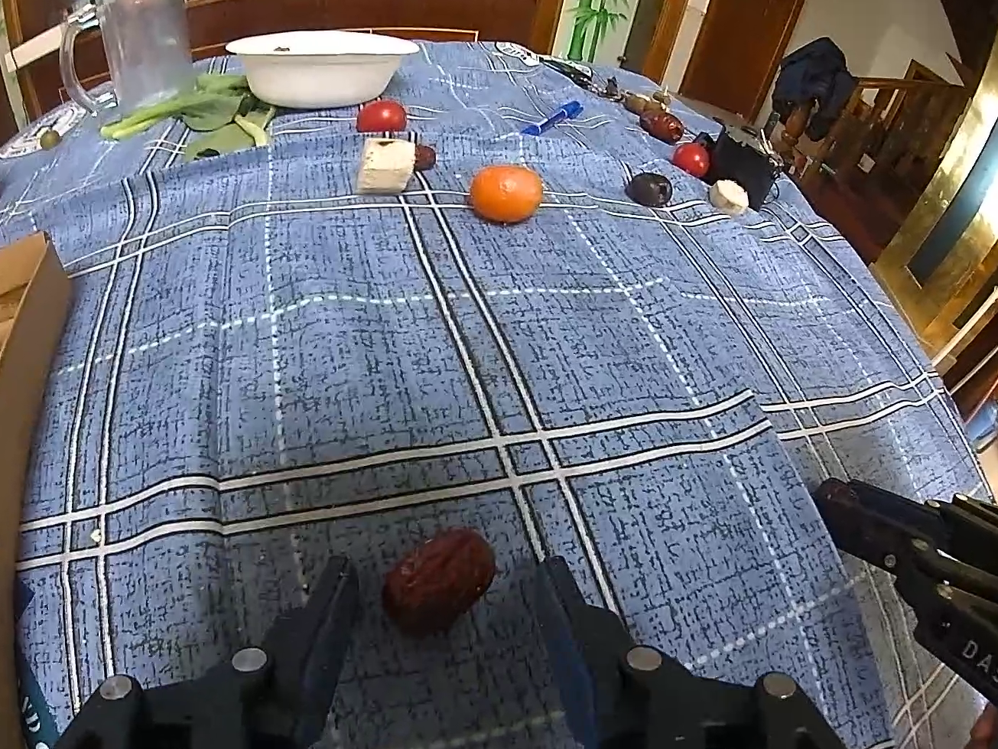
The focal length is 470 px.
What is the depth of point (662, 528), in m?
0.14
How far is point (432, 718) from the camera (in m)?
0.11
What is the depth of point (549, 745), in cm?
10.6
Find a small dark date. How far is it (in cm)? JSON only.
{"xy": [447, 573], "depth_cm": 10.8}
